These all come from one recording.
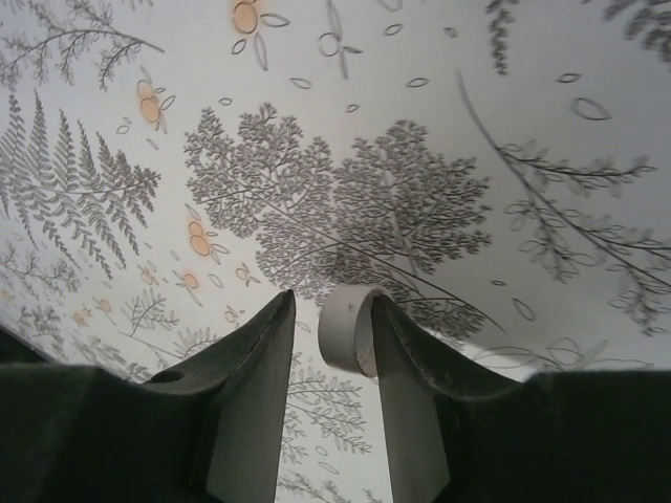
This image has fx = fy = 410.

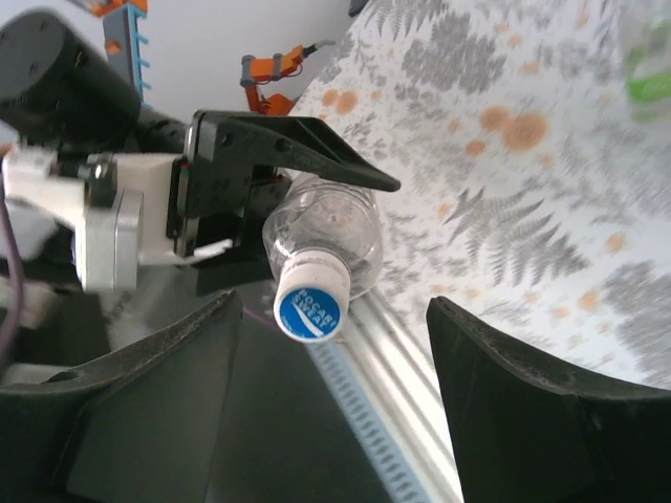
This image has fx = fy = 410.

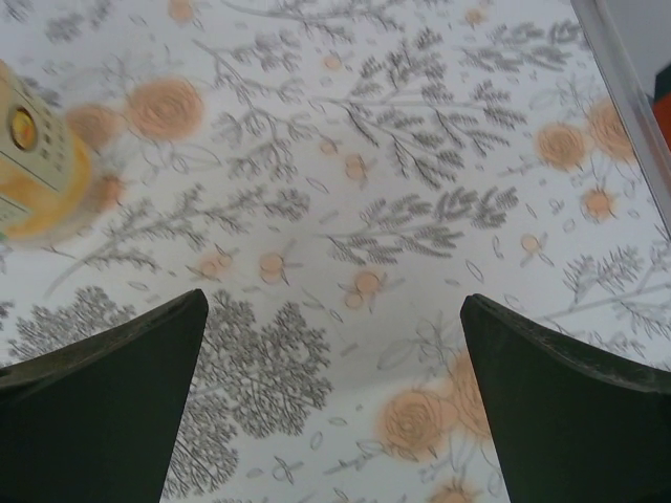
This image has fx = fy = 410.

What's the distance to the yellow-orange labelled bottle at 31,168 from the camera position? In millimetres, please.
154
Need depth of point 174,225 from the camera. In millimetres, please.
203
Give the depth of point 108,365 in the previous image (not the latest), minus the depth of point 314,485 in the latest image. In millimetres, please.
-95
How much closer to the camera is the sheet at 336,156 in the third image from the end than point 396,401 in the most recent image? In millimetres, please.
53
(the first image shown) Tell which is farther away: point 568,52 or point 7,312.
point 7,312
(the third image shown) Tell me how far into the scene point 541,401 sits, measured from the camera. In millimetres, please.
93
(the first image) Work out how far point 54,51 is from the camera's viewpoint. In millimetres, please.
180
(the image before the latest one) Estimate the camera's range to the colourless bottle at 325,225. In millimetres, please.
211
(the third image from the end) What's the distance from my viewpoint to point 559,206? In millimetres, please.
110
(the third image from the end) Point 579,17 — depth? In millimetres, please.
93
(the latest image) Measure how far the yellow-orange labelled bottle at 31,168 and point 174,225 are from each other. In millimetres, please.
63
